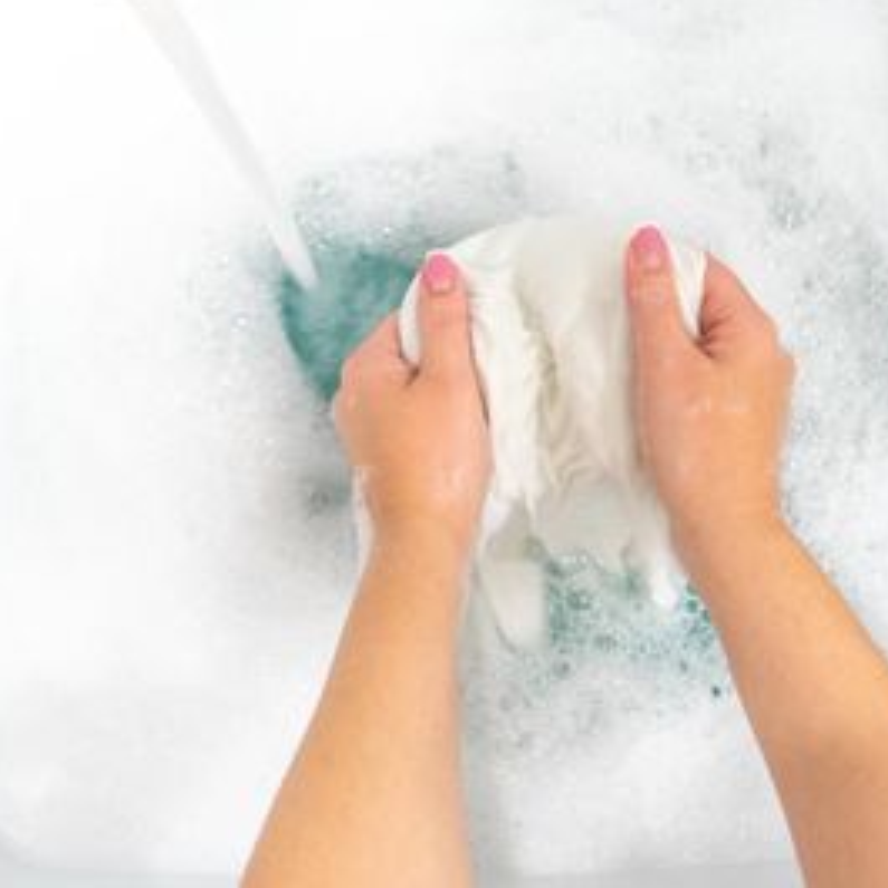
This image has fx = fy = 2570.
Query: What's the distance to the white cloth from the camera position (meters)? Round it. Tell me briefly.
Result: I'd say 1.2 metres.
